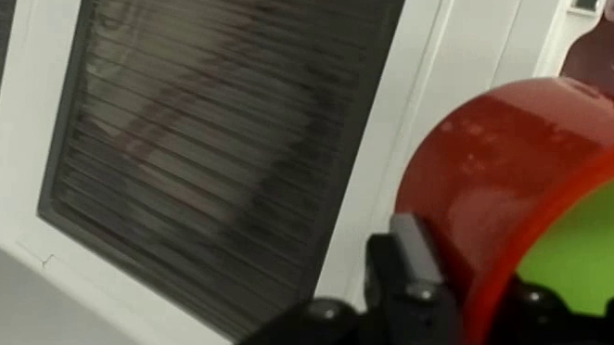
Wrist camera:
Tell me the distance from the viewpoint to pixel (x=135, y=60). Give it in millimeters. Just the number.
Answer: 388
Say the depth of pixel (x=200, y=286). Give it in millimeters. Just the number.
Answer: 357
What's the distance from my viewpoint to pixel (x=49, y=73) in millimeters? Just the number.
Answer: 431
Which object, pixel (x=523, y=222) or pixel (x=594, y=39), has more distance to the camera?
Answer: pixel (x=594, y=39)
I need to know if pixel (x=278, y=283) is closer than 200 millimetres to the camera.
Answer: No
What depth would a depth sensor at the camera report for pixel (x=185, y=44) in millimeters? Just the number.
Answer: 365
